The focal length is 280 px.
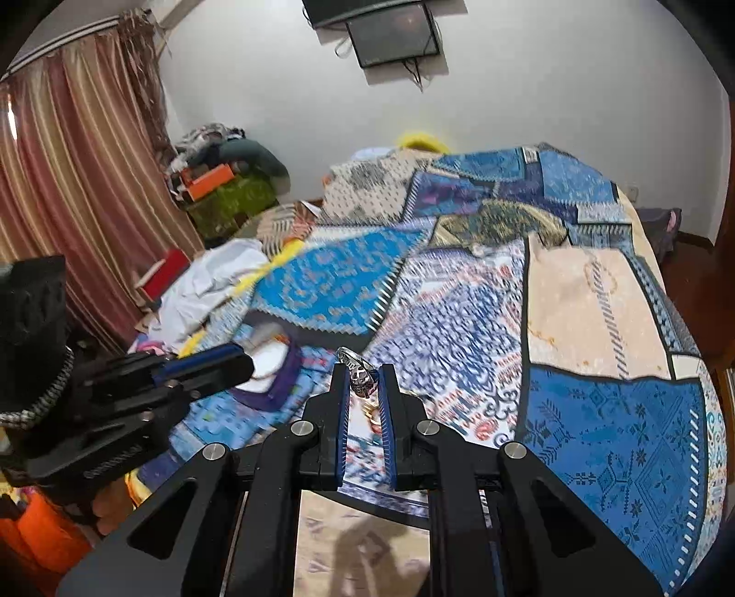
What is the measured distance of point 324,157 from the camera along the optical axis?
1.548 m

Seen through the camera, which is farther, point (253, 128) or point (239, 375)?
point (253, 128)

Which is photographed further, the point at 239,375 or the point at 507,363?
the point at 507,363

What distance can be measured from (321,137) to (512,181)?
1248mm

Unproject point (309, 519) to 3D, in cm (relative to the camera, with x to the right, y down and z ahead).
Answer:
(-3.0, 13.2, 13.5)

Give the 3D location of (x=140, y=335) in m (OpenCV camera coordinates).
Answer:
(-0.844, 0.123, 0.856)

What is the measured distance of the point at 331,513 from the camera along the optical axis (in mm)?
136

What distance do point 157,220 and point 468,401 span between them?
2.002 metres

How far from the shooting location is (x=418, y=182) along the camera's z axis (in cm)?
63.3

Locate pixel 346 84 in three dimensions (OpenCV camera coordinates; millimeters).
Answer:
(-63, -1161, 1168)

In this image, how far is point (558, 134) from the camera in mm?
945

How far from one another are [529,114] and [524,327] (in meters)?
1.363

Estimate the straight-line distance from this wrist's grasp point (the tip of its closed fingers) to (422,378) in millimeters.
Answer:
95

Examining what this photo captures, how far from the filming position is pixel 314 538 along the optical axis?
0.410 feet

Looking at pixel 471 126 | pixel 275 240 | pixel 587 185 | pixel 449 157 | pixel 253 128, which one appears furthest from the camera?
pixel 253 128

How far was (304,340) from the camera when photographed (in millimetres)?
342

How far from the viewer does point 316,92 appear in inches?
49.09

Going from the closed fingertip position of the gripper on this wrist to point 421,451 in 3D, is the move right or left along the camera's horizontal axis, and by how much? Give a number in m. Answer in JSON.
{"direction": "right", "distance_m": 0.017}

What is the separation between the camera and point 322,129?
141.4 centimetres

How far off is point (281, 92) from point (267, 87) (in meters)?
0.111

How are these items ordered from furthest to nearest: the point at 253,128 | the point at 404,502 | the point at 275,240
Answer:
the point at 253,128 → the point at 275,240 → the point at 404,502

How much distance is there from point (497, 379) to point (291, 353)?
8.04 inches

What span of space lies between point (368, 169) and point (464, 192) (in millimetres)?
243

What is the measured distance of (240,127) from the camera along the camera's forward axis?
1.526 metres

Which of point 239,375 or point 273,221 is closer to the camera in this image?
point 239,375

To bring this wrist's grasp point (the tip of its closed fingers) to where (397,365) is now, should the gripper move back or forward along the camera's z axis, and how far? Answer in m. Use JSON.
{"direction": "forward", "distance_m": 0.095}

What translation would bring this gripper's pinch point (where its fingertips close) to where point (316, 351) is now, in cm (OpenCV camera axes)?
(-4.9, 1.8, 19.2)
